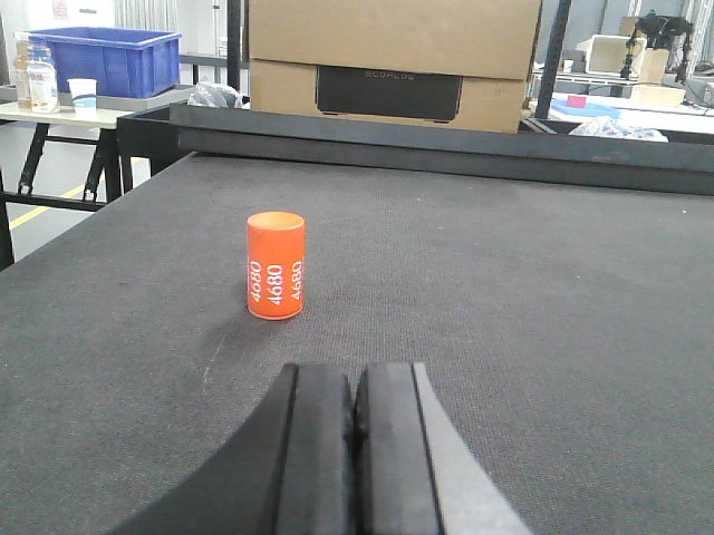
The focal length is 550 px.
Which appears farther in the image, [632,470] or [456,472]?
[632,470]

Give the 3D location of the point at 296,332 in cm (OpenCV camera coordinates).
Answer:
(-4.0, 7.0, 43.6)

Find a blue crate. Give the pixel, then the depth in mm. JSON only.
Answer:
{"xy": [106, 59], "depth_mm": 1522}

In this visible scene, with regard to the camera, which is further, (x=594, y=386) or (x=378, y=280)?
(x=378, y=280)

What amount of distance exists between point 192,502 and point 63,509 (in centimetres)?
25.3

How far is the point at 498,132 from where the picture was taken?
0.920m

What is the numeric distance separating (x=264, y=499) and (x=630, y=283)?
59.0 centimetres

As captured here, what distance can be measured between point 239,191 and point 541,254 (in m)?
0.412

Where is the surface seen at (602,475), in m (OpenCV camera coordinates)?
(0.145, 0.131, 0.319)

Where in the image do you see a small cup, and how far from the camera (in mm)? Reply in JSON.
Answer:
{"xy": [83, 91], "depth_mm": 1452}

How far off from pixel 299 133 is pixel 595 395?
672mm

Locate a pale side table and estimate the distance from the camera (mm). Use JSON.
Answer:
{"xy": [66, 115], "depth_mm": 1434}

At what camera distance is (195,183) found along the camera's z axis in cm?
81.4

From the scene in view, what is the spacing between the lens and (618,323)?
494 millimetres

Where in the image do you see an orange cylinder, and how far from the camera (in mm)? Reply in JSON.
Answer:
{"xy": [275, 264], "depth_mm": 432}

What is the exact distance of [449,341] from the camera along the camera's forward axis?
442 millimetres

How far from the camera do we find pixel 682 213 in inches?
32.76

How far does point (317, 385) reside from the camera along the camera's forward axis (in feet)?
0.327

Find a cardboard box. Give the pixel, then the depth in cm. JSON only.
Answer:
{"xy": [392, 57], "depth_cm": 91.1}

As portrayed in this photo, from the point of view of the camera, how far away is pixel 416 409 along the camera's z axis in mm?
94

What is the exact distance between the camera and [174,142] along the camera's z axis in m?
1.394

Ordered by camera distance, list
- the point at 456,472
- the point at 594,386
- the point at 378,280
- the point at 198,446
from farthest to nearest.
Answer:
the point at 378,280
the point at 594,386
the point at 198,446
the point at 456,472

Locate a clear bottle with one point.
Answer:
[40,78]
